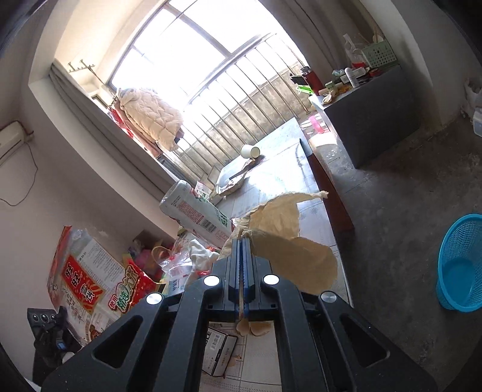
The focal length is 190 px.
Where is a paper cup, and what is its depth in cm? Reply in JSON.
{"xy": [248, 151], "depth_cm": 83.6}
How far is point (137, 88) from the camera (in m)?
1.620
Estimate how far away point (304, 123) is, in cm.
178.2
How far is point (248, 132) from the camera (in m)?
2.246
